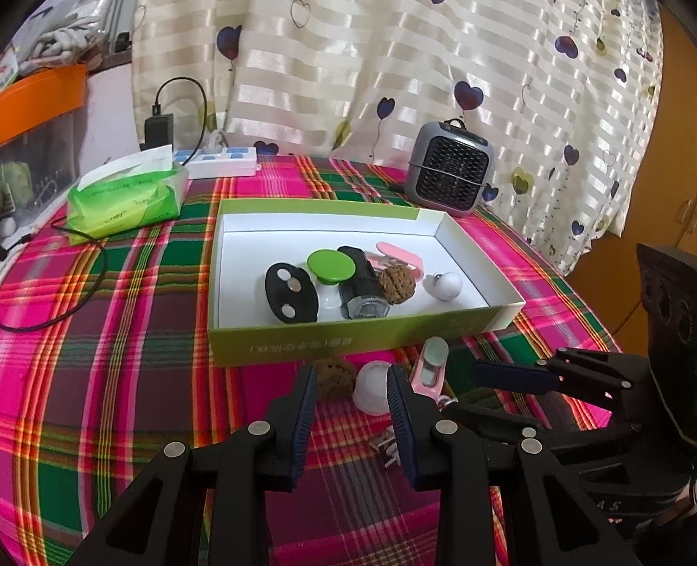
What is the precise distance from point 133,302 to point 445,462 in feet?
0.71

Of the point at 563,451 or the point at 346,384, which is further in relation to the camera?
the point at 346,384

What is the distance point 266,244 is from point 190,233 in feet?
0.26

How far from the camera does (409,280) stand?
0.21 metres

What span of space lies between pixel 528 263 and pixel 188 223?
44.7 centimetres

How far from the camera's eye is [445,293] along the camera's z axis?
234 millimetres

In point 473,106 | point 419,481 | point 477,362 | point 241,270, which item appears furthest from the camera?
point 473,106

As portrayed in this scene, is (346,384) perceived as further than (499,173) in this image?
No

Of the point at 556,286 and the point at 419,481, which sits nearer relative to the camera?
the point at 419,481

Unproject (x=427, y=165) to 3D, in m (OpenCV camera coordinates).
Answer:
(0.111, -0.167, 0.370)

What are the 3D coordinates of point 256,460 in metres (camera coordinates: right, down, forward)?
(-0.025, 0.047, 0.063)

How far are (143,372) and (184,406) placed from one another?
3.7cm

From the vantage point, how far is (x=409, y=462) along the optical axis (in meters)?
0.07

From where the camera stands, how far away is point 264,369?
156mm

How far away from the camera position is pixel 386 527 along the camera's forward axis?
0.10 meters

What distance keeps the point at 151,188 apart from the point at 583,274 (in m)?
1.17

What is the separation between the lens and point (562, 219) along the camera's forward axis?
721 millimetres

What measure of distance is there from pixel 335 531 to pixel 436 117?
0.63 m

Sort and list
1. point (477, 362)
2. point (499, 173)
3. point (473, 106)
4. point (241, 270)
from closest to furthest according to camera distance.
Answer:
point (477, 362)
point (241, 270)
point (473, 106)
point (499, 173)

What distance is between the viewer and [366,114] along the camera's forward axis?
440 millimetres

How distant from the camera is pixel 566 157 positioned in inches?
24.49

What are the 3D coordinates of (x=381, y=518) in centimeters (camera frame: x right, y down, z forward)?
(1.6, 11.4, 10.3)

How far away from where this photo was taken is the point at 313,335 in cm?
15.0
